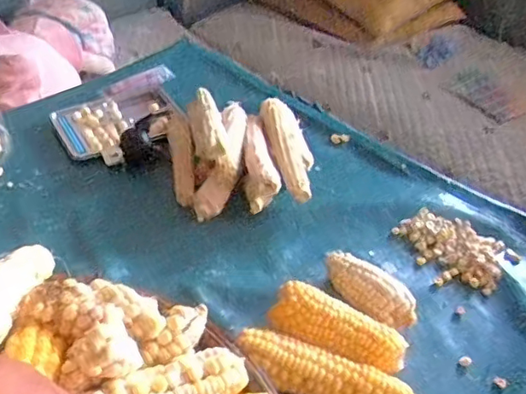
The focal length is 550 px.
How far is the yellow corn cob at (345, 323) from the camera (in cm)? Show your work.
Endpoints: (276, 300), (406, 353)
Actual size ≈ 12.4 cm
Apparent size = √((406 - 276)² + (353 - 300)²) = 140 px
Depth = focal length · actual size / apparent size = 550 · 12.4 / 140 = 48.7 cm
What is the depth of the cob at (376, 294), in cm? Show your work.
Endpoints: (325, 264), (417, 317)
Actual size ≈ 10.2 cm
Apparent size = √((417 - 325)² + (317 - 264)²) = 106 px
Depth = focal length · actual size / apparent size = 550 · 10.2 / 106 = 52.9 cm
